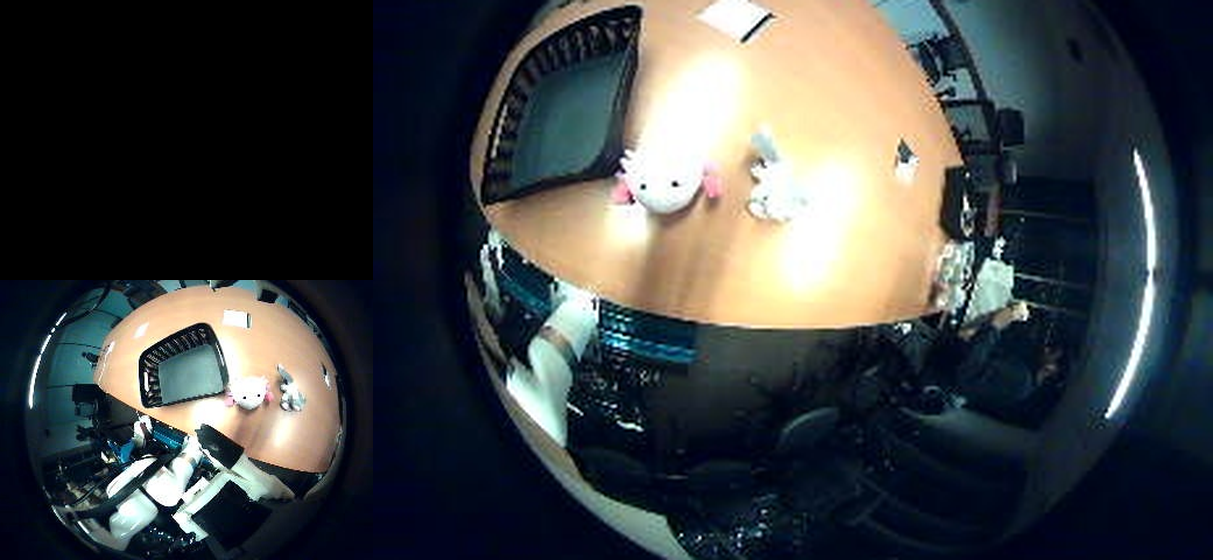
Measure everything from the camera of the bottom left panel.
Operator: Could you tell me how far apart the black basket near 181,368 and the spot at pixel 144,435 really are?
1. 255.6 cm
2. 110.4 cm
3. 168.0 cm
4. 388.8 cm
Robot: 2
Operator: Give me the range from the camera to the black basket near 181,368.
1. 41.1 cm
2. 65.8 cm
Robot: 1
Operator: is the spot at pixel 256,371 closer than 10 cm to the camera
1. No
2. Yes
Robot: 1
